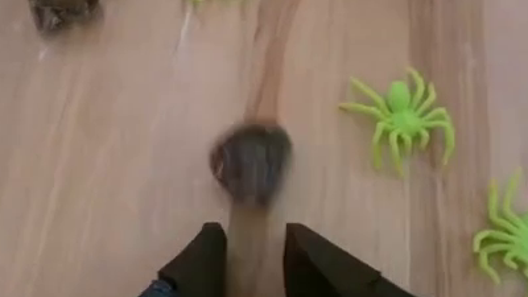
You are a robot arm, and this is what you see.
### If the gripper moved right, as seen from its wrist camera, would that carry it toward the green spider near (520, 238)?
yes

### Suppose a bug flipped the camera feed horizontally. Would the dark brown trinket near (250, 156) then show up to the right or left of the green spider?
right

